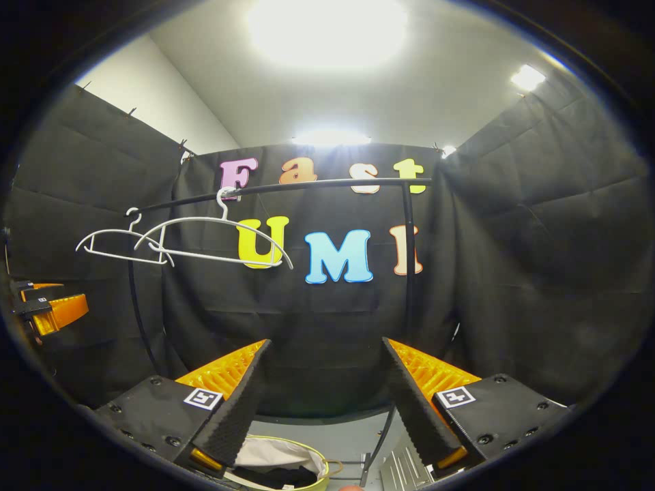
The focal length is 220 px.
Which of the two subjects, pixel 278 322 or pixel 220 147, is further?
pixel 220 147

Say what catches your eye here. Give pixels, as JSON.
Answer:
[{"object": "laundry hamper", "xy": [317, 488]}]

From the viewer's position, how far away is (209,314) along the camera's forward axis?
95.8cm

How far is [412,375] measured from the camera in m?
0.09

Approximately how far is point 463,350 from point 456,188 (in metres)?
1.04

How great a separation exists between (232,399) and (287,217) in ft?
3.73

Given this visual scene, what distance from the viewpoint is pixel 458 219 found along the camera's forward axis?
1.08 m

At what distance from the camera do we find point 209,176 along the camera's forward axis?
1.23 metres

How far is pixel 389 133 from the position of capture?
240.0 cm

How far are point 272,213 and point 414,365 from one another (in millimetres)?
1157

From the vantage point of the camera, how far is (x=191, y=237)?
3.537ft

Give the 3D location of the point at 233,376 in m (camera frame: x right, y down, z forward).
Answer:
(-0.050, 0.079, 0.088)

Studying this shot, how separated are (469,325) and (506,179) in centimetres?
78.7

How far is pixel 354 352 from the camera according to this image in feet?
3.23

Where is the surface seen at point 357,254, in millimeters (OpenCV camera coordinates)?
(154, 53, 1100)

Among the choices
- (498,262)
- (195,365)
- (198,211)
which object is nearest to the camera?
(498,262)

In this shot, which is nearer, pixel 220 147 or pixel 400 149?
pixel 400 149

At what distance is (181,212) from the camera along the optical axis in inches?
45.10
